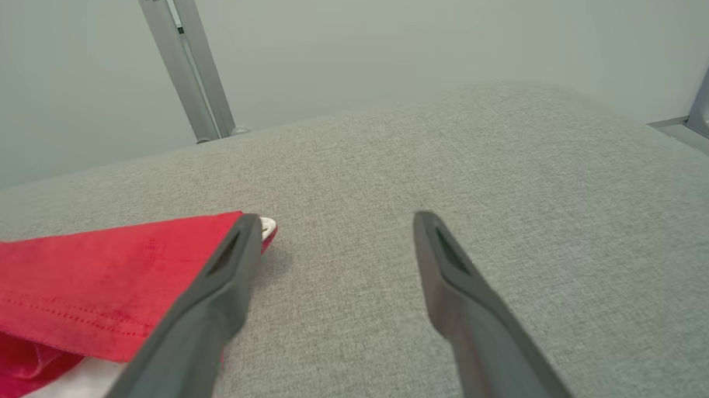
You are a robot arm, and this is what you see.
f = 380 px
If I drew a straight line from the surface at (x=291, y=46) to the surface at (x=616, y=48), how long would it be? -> 597 mm
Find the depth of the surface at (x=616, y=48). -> 730 mm
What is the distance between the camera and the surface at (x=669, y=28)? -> 726 mm
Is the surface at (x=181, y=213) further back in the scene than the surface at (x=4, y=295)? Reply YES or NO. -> YES
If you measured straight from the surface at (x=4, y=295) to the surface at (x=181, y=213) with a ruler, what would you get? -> 127 mm
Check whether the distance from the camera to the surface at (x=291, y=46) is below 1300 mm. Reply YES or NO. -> YES
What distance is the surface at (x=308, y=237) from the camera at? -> 235 mm
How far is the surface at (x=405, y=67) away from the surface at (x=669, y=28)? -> 502 mm
